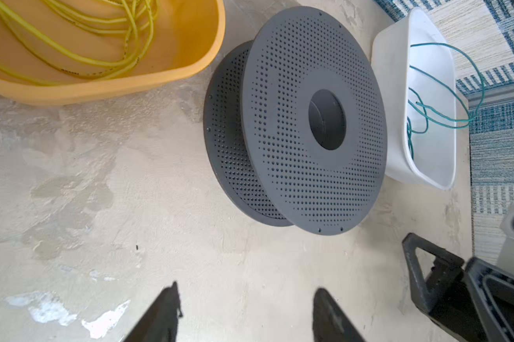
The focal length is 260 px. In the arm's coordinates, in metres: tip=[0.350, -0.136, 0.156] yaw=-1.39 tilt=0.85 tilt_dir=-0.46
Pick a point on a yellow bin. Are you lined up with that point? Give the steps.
Yellow bin: at (210, 30)
Spot straight below the gripper: (141, 252)
Offset right in the image ~ 0.023 m
Offset up in the image ~ 0.154 m
Image right, in the arm's axes = (cos(yaw), sin(yaw)) = (cos(-1.39), sin(-1.39)) = (0.180, -0.984)
Image up, in the arm's axes = (-sin(yaw), cos(yaw)) = (0.984, 0.180)
Move = offset right * image right + offset up * image up = 0.023 * (0.180, -0.984) + 0.154 * (0.984, 0.180) = (0.156, 0.005) m
Goal = tip + move = (0.350, -0.136) + (0.156, 0.005) = (0.506, -0.131) m
Length of the move = sqrt(0.156**2 + 0.005**2) = 0.156 m
Lined up (within 0.02 m)? 0.156 >= 0.02, so no
